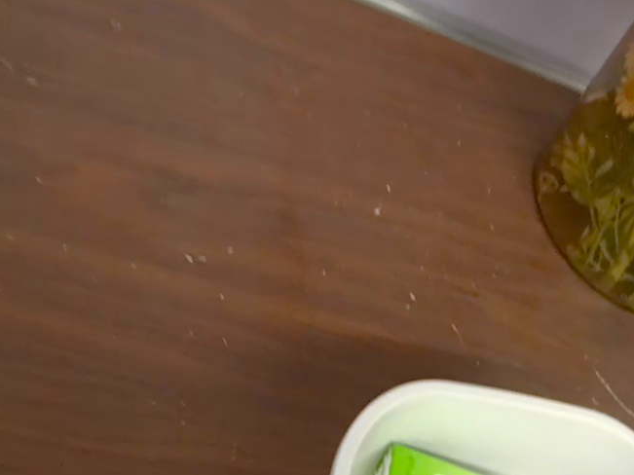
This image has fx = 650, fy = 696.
What is the Euclidean distance between the storage box at 503,399 and the spot at 205,123?
21.4 cm.
Compute the depth of the storage box at 503,399 in camera coordinates.
25.5 cm.
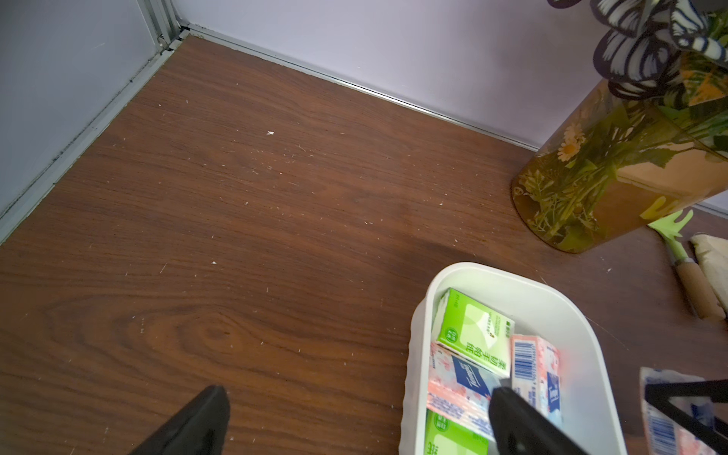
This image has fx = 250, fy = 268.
What is the Euclidean distance between the spot at 260,417 and the packets at 473,327?
19.8 cm.
Compute the depth of the packets at 473,327 in camera coordinates.
24.2 cm.
